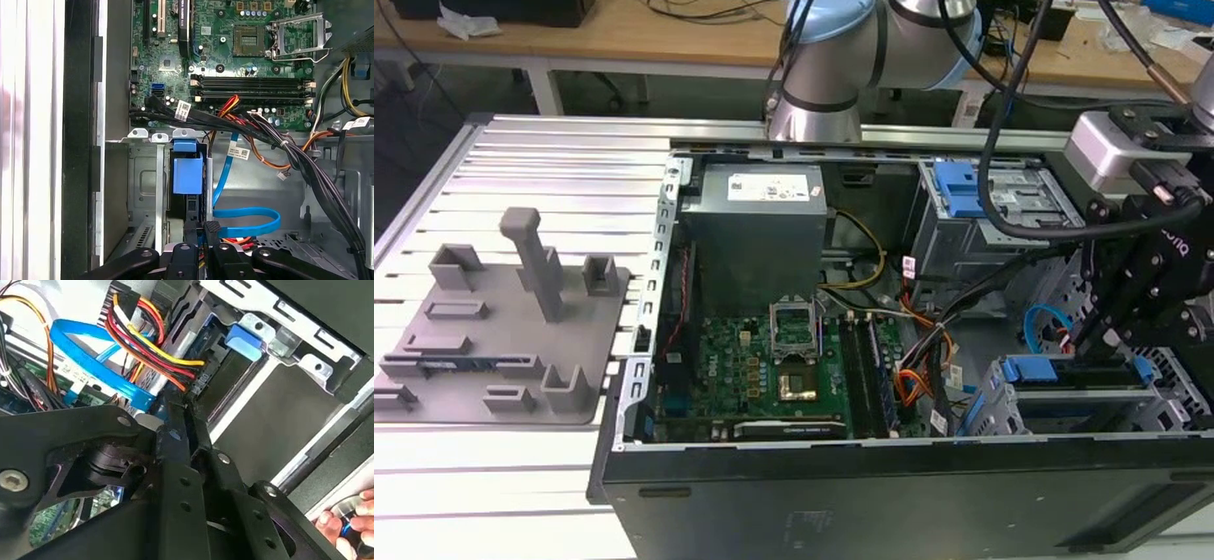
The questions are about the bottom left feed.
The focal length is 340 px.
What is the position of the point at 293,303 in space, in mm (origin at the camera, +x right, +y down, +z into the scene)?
(41, -45, 135)

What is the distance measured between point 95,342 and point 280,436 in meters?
0.183

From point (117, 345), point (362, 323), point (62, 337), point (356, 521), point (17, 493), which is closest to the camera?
point (17, 493)

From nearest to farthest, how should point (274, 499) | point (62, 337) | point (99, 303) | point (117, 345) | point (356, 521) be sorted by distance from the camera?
point (274, 499) < point (62, 337) < point (117, 345) < point (99, 303) < point (356, 521)

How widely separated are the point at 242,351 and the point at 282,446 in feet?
0.251

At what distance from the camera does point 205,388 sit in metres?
0.167

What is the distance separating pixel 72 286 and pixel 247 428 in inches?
7.37

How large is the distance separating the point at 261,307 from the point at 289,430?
97 millimetres

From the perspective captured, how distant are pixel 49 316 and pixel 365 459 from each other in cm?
26.2

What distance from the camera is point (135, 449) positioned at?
11.2 cm

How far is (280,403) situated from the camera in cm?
24.6

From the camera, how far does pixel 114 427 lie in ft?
0.347

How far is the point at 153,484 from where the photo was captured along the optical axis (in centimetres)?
9.0

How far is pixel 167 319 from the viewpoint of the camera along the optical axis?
232 mm

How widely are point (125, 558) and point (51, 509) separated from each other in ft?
1.145

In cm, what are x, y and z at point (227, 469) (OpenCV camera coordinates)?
(1.4, 1.8, 12.1)

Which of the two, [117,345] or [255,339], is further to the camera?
[117,345]

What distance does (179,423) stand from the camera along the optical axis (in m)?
0.134

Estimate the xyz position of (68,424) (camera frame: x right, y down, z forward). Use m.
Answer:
(-0.033, 0.001, 0.092)

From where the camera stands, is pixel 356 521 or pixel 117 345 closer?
pixel 117 345

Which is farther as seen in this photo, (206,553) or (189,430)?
(189,430)

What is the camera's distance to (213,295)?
6.49 inches

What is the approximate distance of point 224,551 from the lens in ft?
0.273
